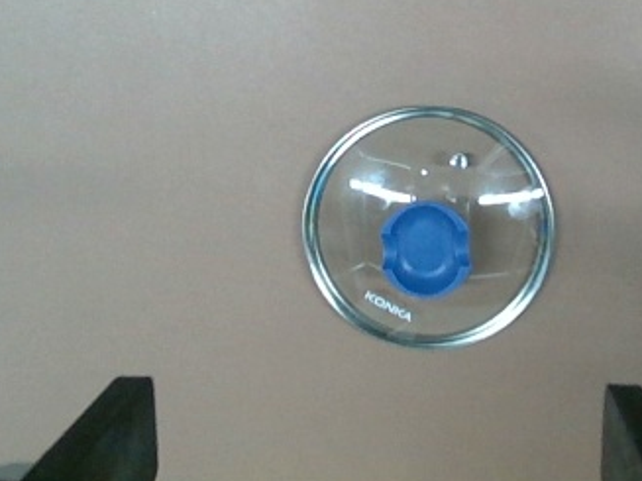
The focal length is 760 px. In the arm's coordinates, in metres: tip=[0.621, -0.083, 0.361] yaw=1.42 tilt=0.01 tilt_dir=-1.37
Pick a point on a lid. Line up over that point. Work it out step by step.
Lid: at (427, 230)
Spot straight below the gripper: (421, 180)
Error right in the picture: about 0.005 m
Error up in the picture: about -0.024 m
Picture right, in the arm's axes = (cos(yaw), sin(yaw)) = (cos(1.42), sin(1.42)) = (0.150, 0.989)
Picture up, in the arm's axes = (-sin(yaw), cos(yaw)) = (-0.989, 0.150)
Move = error right * picture right + error up * picture up = 0.005 * (0.150, 0.989) + (-0.024) * (-0.989, 0.150) = (0.024, 0.001) m
Target = tip + move = (0.621, -0.083) + (0.024, 0.001) = (0.645, -0.082) m
Length of the move = sqrt(0.024^2 + 0.001^2) = 0.024 m
Lined up before moving (within 0.02 m)? 0.024 >= 0.02, so no
